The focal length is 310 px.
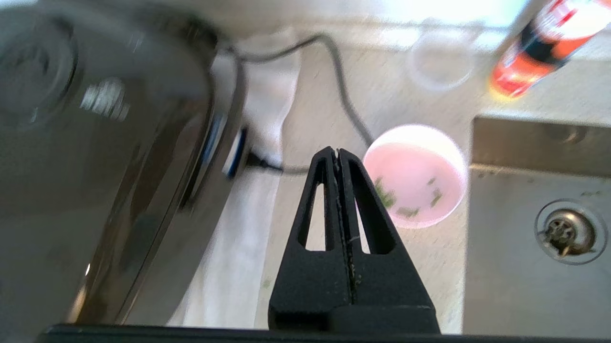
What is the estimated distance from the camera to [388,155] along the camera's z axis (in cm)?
39.2

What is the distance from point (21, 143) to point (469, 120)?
47.8cm

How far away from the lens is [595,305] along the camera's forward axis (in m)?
0.34

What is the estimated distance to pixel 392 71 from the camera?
1.458ft

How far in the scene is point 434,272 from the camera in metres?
0.37

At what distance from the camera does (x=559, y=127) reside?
38.4cm

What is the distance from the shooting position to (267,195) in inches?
15.98

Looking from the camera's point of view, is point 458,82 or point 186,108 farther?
point 458,82

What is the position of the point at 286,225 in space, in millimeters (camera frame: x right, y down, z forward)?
(-25, 73, 404)

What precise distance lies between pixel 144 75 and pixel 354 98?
27.5 cm

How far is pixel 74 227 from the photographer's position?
9.01 inches

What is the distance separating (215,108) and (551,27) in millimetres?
323

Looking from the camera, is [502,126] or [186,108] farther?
[502,126]

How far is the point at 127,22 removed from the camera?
0.28 metres

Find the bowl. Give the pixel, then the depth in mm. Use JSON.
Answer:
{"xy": [419, 172], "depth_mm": 387}

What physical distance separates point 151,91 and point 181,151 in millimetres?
59

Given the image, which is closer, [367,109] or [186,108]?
[186,108]

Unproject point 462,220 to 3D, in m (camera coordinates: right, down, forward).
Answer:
(0.193, 0.062, 0.375)
